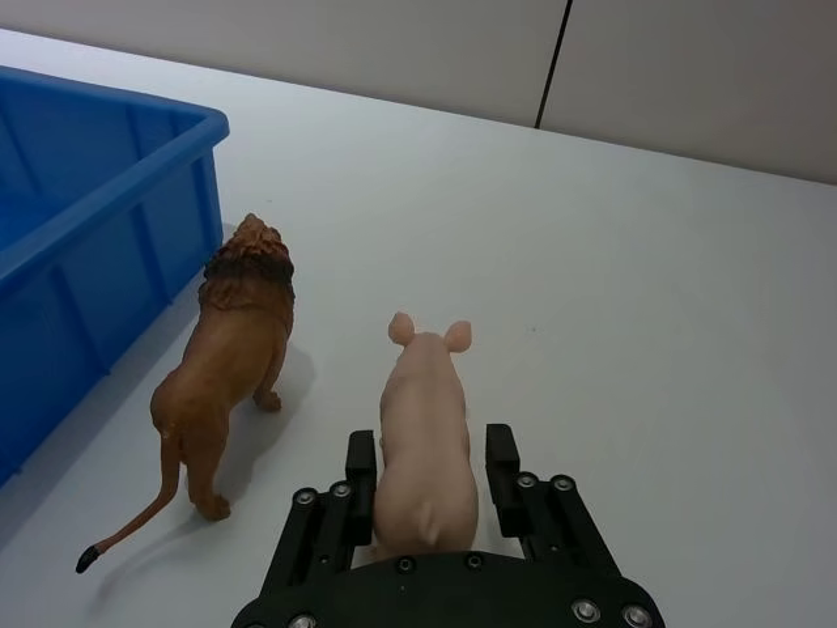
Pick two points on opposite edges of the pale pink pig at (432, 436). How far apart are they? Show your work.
Actual span ≈ 2.8 cm
Opposite edges: (381, 436), (468, 436)
Span in pixels = 468 - 381 = 87 px
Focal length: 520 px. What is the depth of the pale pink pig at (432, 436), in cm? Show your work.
Distance = focal length · actual span / span in pixels = 520 · 2.8 / 87 = 16.7 cm
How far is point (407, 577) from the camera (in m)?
0.108
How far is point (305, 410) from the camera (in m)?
0.217
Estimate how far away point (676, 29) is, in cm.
41.8
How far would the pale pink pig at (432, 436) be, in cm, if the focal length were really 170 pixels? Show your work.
Distance = focal length · actual span / span in pixels = 170 · 2.8 / 87 = 5.5 cm
